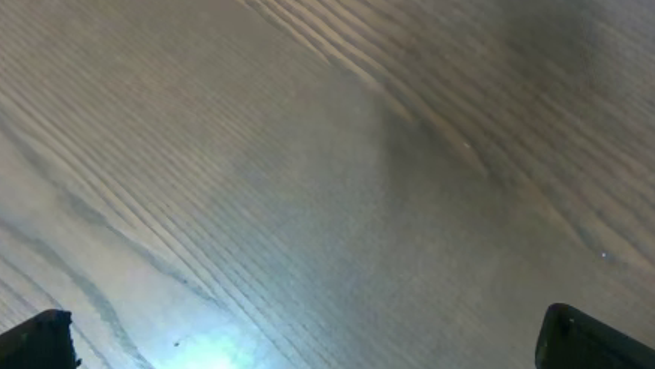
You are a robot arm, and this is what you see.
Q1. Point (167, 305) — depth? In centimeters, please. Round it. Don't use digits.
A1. Thirty-four centimetres.

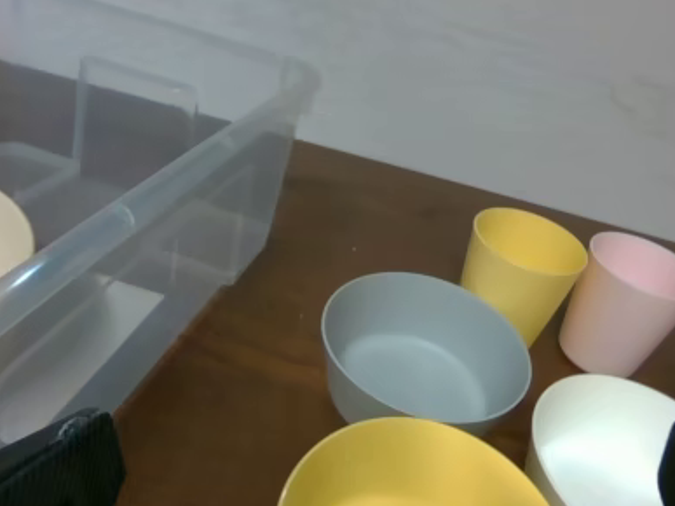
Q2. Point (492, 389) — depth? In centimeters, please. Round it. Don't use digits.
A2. Thirty-three centimetres.

